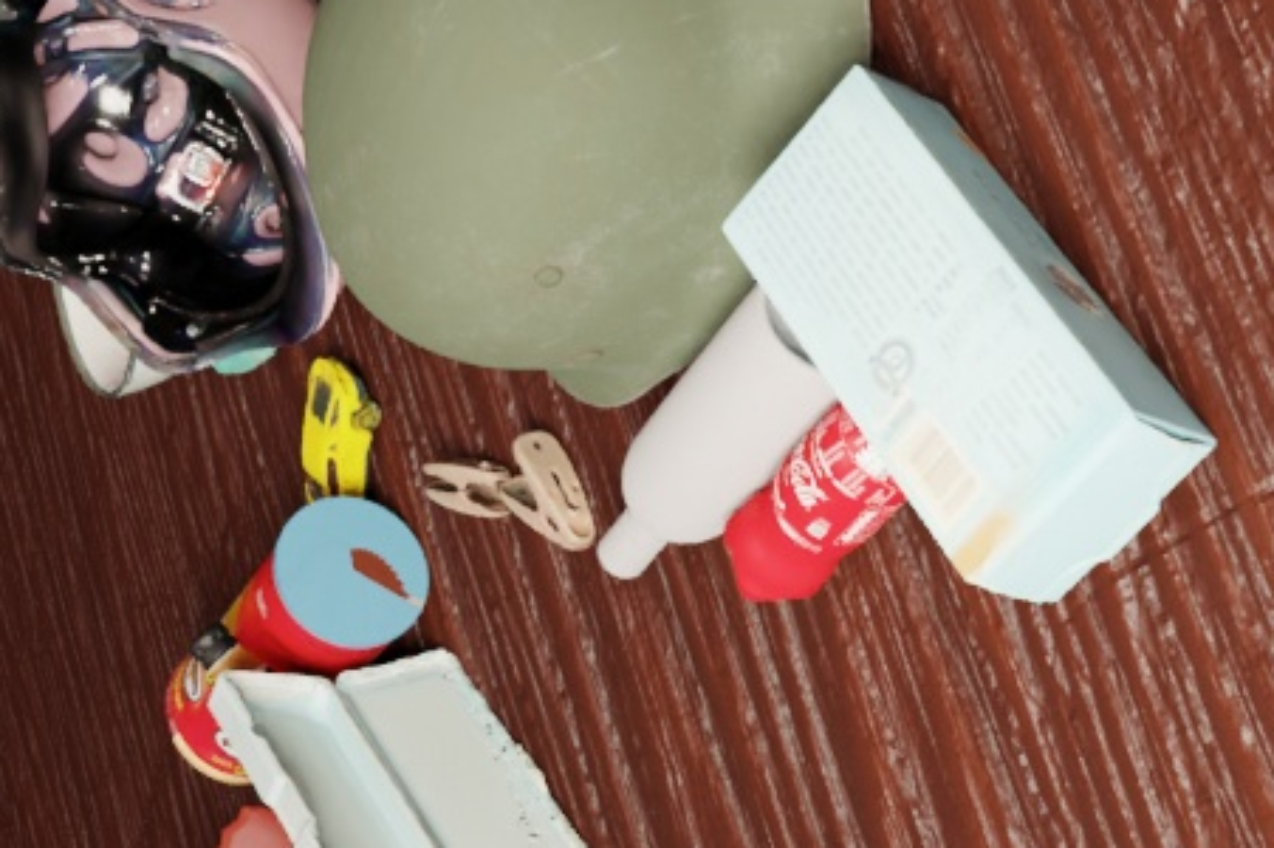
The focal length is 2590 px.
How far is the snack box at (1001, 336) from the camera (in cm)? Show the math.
Opposite edges: (793, 138), (1126, 548)
Physical size parallel to the image plane ≈ 16.9 cm
Apparent size = √((1126 - 793)² + (548 - 138)²) = 528 px
Distance = focal length × physical size / apparent size = 2590 × 16.9 / 528 = 82.9 cm
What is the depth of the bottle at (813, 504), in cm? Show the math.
Opposite edges: (736, 586), (870, 453)
Physical size parallel to the image plane ≈ 6.8 cm
Apparent size = √((870 - 736)² + (586 - 453)²) = 189 px
Distance = focal length × physical size / apparent size = 2590 × 6.8 / 189 = 93.2 cm
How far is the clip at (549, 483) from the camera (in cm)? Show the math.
Opposite edges: (533, 429), (564, 549)
Physical size parallel to the image plane ≈ 5.5 cm
Apparent size = √((564 - 533)² + (549 - 429)²) = 124 px
Distance = focal length × physical size / apparent size = 2590 × 5.5 / 124 = 114.9 cm
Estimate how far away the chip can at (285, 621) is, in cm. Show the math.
Opposite edges: (174, 749), (404, 521)
Physical size parallel to the image plane ≈ 17.4 cm
Apparent size = √((404 - 174)² + (749 - 521)²) = 324 px
Distance = focal length × physical size / apparent size = 2590 × 17.4 / 324 = 139.1 cm
